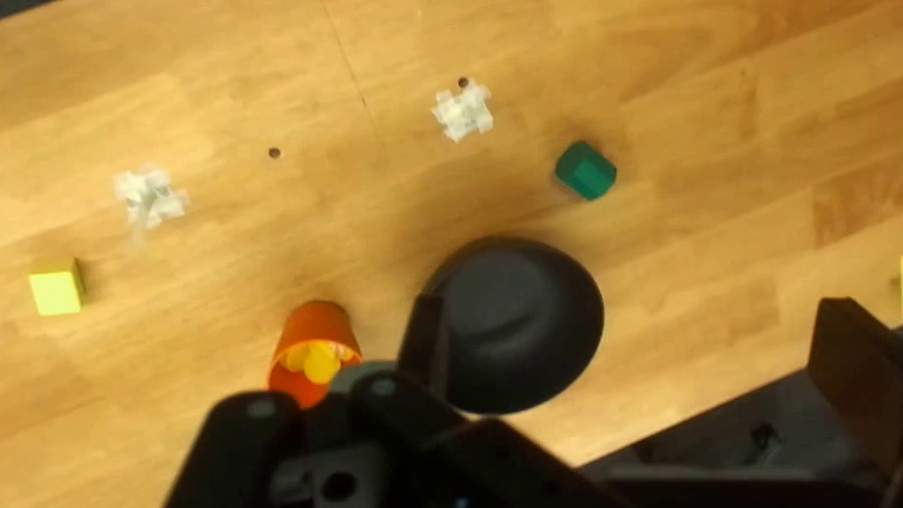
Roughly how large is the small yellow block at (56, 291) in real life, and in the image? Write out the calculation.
Physical size ~ 4.1 cm
Endpoints: (54, 260), (59, 314)
Apparent size = sqrt((59 - 54)**2 + (314 - 260)**2) = 54 px
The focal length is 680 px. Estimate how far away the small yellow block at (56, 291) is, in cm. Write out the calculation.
Distance from the camera = focal length * physical size / apparent size = 680 * 4.1 / 54 = 51.6 cm
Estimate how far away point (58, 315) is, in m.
0.550
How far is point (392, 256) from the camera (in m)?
0.596
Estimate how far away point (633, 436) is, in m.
0.746
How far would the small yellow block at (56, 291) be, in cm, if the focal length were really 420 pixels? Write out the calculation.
Distance from the camera = focal length * physical size / apparent size = 420 * 4.1 / 54 = 31.9 cm
